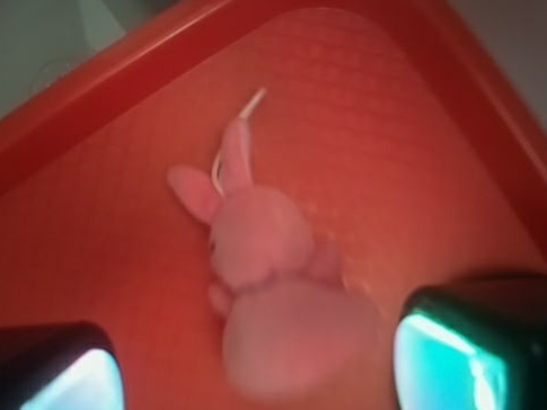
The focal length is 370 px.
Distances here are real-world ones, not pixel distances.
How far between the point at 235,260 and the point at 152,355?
53 mm

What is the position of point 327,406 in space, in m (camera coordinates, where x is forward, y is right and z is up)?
(0.130, 0.020, -0.072)

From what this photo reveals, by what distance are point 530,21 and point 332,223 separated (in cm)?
13.6

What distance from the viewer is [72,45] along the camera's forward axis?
19.9 centimetres

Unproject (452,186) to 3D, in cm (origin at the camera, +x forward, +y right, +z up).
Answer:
(14.3, 6.9, 0.7)

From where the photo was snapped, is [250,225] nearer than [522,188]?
Yes

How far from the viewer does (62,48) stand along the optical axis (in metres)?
0.199

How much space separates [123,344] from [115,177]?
60mm

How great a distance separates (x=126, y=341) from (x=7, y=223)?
0.062m

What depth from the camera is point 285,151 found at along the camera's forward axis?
0.458ft

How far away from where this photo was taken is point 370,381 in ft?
0.434

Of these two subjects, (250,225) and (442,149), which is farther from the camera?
(442,149)

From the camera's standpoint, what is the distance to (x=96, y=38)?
0.652ft

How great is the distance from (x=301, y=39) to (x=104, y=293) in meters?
0.121

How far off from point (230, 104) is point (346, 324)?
8.8cm

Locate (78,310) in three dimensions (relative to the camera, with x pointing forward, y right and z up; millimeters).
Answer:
(128, -69, -37)

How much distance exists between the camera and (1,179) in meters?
0.127

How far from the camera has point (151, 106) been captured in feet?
0.452

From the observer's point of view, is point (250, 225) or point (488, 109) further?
point (488, 109)

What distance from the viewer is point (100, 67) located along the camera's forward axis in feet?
0.414

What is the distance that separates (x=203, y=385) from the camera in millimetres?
128
